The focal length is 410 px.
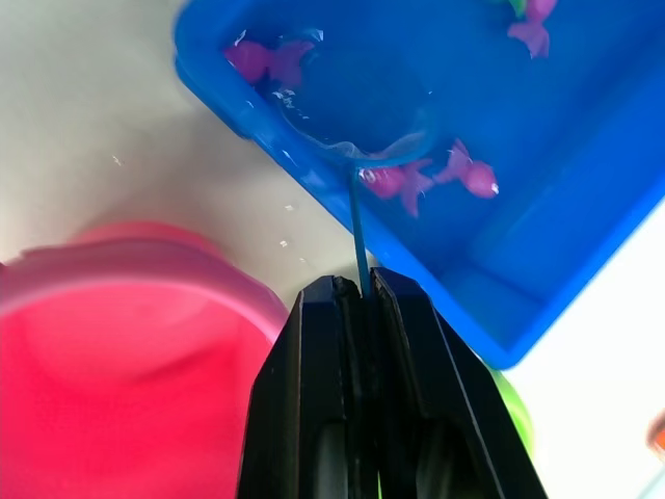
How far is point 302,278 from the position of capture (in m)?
0.221

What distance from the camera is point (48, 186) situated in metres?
0.174

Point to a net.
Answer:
(389, 161)

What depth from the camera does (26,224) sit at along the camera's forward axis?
17.4cm

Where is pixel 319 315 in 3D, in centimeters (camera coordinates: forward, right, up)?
(6.9, -0.2, -1.2)

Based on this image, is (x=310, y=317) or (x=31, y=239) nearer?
(x=310, y=317)

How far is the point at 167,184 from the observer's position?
18.8 cm

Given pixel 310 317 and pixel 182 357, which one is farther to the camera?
pixel 182 357

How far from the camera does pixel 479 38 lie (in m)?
0.204

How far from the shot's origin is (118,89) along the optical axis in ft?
0.566

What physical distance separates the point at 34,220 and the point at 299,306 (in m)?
0.163

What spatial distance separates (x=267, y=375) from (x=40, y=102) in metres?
0.171

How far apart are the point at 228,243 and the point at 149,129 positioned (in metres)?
0.063

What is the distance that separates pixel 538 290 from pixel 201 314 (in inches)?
6.23

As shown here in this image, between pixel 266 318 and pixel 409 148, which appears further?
pixel 409 148

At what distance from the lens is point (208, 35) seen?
0.118 metres

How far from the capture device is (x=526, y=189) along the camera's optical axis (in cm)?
22.7

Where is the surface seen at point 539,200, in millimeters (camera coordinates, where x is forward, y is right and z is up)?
(222, 114, 26)
